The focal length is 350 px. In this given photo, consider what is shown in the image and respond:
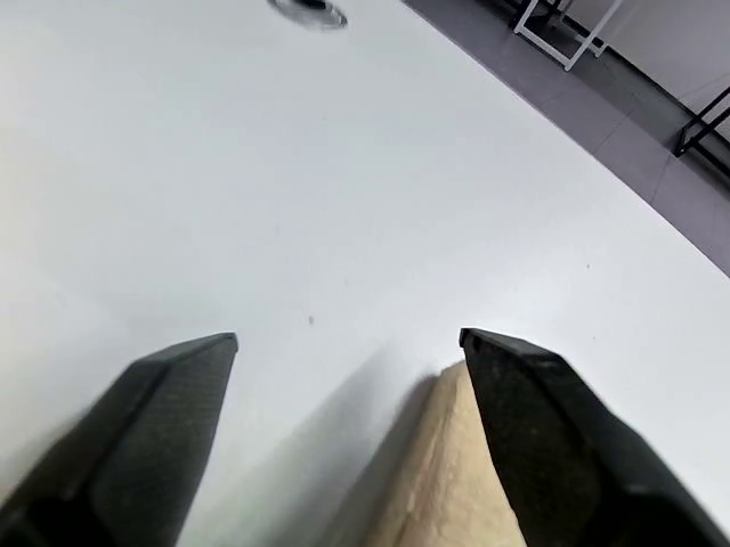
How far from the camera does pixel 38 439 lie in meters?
0.090

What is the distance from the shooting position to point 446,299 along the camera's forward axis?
159mm

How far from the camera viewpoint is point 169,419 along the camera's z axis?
0.219 ft

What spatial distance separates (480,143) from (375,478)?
220 millimetres

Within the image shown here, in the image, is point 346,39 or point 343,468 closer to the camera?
point 343,468

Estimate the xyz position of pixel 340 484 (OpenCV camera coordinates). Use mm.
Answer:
(-6, 57, 106)

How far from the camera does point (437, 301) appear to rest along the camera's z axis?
15.6cm

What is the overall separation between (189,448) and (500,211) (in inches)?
7.74

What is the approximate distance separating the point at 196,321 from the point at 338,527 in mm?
78

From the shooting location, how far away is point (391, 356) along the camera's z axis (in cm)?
13.4

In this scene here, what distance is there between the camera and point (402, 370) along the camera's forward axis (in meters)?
0.132

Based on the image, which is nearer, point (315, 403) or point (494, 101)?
point (315, 403)

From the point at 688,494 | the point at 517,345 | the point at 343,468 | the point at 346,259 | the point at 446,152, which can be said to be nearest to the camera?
the point at 688,494

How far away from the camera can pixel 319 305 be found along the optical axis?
13.5 cm

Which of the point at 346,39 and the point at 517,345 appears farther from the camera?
the point at 346,39

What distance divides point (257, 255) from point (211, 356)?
62 millimetres

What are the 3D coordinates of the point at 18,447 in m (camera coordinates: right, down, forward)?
(-0.089, 0.038, 0.088)

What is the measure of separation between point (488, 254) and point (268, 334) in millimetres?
123

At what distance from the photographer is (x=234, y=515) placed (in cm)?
9.4

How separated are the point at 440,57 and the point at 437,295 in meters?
0.226

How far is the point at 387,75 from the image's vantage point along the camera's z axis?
23.8 centimetres

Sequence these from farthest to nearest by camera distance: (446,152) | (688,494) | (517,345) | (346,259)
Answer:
(446,152)
(346,259)
(517,345)
(688,494)

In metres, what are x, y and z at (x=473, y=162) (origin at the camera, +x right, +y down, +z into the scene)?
(0.072, -0.088, 0.222)
